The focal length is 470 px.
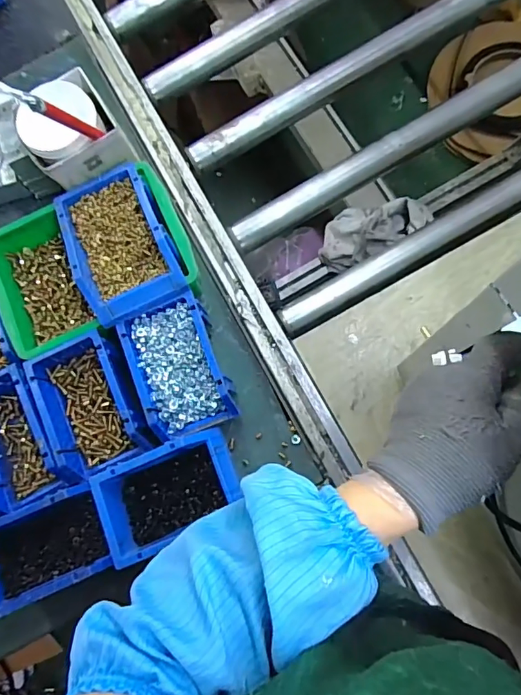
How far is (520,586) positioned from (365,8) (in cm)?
161.6

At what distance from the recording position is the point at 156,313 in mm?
566

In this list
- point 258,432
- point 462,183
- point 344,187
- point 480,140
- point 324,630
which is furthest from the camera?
point 480,140

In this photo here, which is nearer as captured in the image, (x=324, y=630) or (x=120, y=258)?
(x=324, y=630)

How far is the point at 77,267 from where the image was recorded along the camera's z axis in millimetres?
538

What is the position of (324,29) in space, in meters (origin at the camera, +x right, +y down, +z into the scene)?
(0.198, -0.981, 1.455)

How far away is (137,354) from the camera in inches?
21.95

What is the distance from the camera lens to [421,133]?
66.1cm

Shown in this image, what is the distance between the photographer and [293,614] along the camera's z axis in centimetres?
23.8

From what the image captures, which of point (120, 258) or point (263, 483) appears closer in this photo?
point (263, 483)

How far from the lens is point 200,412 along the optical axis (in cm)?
56.1

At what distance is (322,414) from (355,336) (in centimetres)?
11.0

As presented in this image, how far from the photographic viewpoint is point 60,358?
58.2 cm

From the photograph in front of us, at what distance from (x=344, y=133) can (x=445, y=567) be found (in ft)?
2.49

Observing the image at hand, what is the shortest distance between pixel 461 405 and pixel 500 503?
0.35 m

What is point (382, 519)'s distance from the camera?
0.871ft

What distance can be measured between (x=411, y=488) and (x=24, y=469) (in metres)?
0.51

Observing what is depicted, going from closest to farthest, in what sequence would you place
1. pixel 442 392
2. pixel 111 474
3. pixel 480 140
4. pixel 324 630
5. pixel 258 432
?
pixel 324 630
pixel 442 392
pixel 111 474
pixel 258 432
pixel 480 140

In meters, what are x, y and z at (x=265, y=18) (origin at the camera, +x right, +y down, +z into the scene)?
(0.008, -0.500, 0.716)

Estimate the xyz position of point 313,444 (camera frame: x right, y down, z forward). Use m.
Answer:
(0.067, 0.123, 0.598)

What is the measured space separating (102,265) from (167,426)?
20.9 centimetres

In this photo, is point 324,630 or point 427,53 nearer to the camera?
point 324,630

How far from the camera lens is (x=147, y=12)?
0.77 metres
